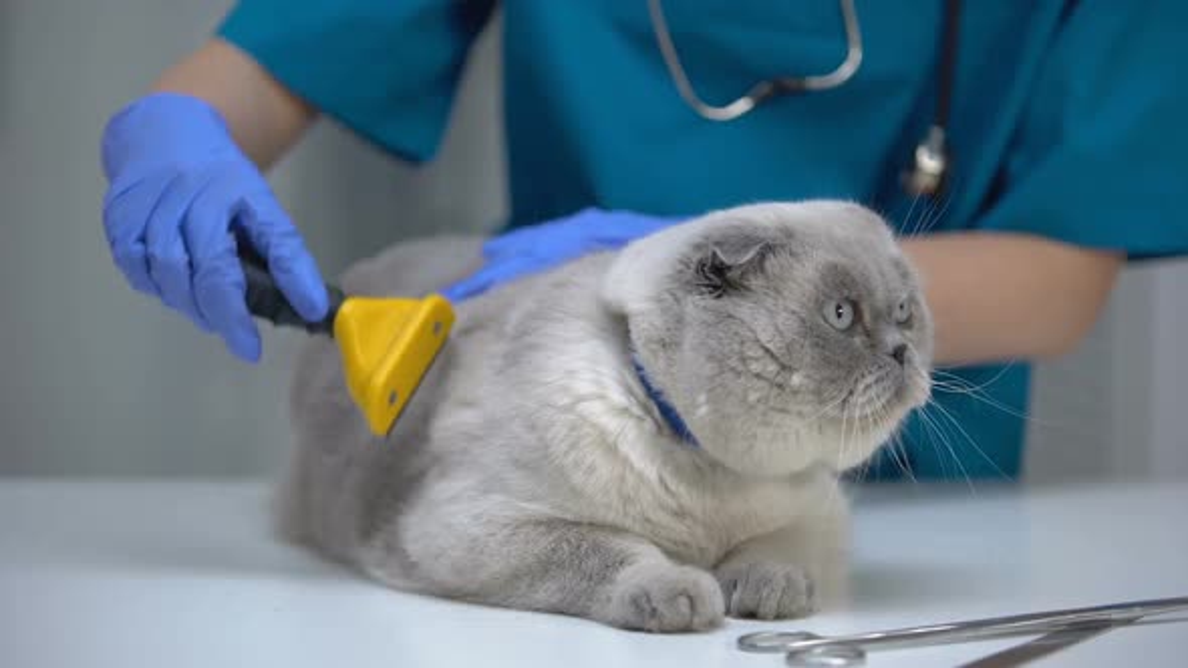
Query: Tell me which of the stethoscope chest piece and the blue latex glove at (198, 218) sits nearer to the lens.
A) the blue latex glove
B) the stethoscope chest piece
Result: A
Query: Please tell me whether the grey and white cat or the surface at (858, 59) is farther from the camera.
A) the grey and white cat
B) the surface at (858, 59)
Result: B
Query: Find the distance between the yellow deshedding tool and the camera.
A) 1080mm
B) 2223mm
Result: A
